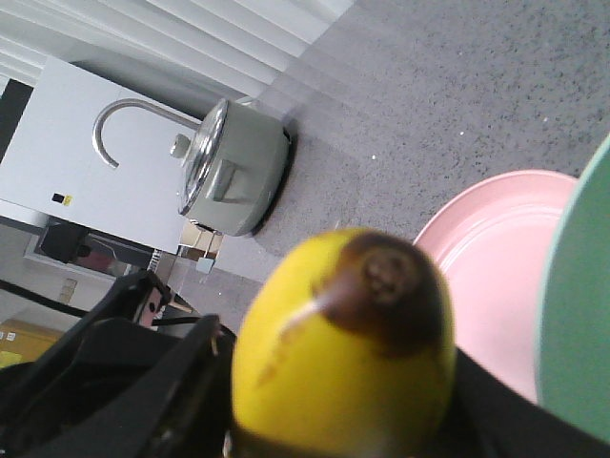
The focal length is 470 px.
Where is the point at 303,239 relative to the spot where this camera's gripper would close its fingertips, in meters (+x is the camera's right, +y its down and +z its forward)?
(-0.001, -0.001, 0.540)

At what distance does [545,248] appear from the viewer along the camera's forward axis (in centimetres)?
28.4

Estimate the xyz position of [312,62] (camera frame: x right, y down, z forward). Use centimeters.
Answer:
(2.0, -31.6, 95.7)

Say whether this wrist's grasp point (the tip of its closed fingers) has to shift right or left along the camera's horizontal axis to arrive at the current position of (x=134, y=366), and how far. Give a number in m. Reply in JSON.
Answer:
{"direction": "left", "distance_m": 0.060}

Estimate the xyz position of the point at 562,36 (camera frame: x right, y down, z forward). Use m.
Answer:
(0.190, -0.132, 0.346)

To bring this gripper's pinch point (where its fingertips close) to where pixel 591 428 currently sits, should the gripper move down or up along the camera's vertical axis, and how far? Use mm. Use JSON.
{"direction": "down", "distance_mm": 34}

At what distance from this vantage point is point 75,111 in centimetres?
151.0

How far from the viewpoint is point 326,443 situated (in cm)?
6.6

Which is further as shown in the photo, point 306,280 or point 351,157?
point 351,157

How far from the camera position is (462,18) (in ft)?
1.589

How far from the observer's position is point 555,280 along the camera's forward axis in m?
0.167

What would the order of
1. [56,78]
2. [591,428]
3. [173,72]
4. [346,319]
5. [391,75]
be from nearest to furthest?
[346,319]
[591,428]
[391,75]
[173,72]
[56,78]

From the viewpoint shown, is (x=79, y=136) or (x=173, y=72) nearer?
(x=173, y=72)

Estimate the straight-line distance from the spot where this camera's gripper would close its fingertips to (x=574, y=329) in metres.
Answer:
0.102

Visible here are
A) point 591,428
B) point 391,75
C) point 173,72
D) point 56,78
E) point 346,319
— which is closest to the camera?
point 346,319

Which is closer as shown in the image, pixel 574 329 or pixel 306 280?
pixel 306 280

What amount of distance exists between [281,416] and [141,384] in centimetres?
2.6

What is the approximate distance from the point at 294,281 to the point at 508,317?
0.261 meters

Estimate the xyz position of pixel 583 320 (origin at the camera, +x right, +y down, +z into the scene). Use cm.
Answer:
(9.8, 3.5, 16.4)

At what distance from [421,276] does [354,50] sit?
744mm

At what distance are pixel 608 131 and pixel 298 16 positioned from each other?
2.541ft

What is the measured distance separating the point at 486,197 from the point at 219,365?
10.94 inches

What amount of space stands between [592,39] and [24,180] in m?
1.654

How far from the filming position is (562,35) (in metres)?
0.346

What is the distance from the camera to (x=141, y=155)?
1.583m

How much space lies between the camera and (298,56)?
1094mm

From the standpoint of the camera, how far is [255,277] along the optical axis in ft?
2.580
